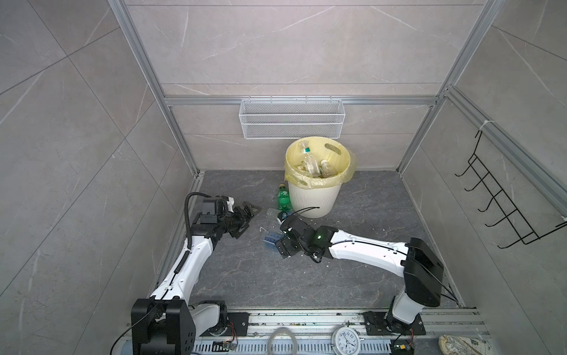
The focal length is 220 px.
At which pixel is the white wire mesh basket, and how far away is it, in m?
(253, 120), 0.908 m
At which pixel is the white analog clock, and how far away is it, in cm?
(346, 340), 68.7 cm
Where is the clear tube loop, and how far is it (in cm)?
(272, 335), 69.7 cm
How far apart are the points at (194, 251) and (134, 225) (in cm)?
43.3
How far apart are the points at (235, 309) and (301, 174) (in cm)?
55.8
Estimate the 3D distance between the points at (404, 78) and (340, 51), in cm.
29.5
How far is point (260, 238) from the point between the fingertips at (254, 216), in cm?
13.3
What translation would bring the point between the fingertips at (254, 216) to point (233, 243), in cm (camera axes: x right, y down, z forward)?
-11.4, 13.0, 12.1
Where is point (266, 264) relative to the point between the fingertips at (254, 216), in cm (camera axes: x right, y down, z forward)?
4.0, 20.4, 6.3
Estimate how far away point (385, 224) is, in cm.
101.5
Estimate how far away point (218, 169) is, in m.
1.241
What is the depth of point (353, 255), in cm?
53.3
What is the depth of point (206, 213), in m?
0.639
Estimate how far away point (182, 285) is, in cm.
44.2
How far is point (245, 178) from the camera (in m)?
1.198
